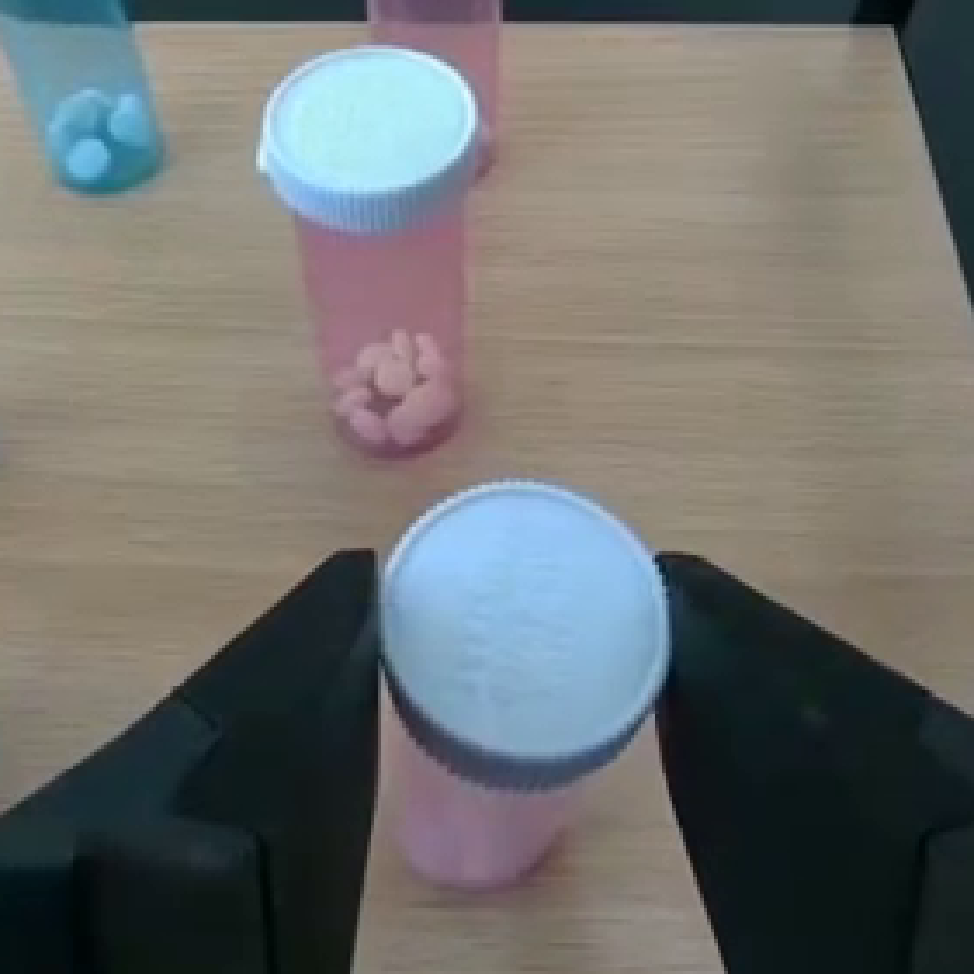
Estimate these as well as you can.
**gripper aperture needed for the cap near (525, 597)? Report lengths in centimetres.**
About 2.2 centimetres, judging by the image.

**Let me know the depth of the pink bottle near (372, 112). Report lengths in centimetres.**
Depth: 13.0 centimetres.

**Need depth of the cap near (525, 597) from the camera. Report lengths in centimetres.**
I'd estimate 8.7 centimetres.

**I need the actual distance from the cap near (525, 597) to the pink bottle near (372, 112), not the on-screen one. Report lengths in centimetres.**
~6.7 centimetres

